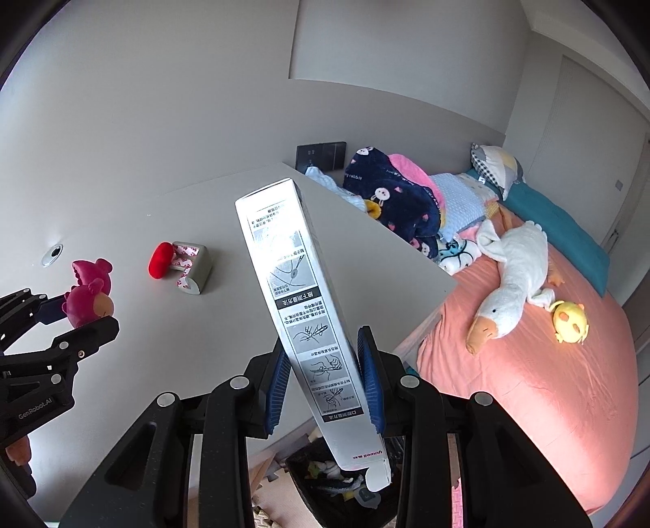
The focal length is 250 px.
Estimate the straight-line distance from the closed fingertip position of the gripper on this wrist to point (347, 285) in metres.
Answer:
0.189

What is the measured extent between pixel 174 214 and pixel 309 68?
0.447 metres

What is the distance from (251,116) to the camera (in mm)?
450

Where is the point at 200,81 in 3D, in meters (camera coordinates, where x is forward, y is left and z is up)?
(0.324, 0.237, 0.363)

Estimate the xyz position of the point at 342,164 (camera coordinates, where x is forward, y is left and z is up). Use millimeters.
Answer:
(713, -52, 332)

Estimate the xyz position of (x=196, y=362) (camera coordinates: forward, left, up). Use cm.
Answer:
(21.4, 12.8, -8.9)

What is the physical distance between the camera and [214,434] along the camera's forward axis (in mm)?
52

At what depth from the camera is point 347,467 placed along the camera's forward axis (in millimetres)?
99

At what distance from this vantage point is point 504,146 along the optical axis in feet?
6.197

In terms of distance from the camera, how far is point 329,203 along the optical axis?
1.496 feet

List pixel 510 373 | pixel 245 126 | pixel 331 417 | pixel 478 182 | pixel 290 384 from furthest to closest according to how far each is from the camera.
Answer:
pixel 478 182, pixel 510 373, pixel 245 126, pixel 290 384, pixel 331 417

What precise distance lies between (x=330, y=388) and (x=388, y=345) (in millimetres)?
179

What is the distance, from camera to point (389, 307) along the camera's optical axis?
29.9cm

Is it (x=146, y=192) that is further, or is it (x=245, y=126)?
(x=245, y=126)

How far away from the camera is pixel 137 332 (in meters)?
0.219

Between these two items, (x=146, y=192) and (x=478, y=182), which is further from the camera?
(x=478, y=182)

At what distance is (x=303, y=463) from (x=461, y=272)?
0.808 m

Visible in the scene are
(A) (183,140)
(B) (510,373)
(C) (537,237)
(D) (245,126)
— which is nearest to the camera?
(A) (183,140)

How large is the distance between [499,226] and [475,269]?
0.585 meters

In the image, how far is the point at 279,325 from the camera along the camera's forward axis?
0.097 m

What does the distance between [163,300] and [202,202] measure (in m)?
0.230

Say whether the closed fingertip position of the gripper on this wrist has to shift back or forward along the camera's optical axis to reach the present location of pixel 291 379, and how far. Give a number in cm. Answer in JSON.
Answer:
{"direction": "forward", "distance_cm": 9.2}

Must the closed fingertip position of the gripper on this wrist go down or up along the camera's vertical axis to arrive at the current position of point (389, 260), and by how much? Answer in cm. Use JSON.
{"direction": "up", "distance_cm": 5.6}

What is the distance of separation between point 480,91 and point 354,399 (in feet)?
5.771

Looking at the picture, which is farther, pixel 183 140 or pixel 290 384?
pixel 183 140

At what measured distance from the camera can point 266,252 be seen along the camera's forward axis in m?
0.095

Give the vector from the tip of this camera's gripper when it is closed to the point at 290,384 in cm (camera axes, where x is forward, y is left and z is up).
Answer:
(8.8, 3.4, -6.8)
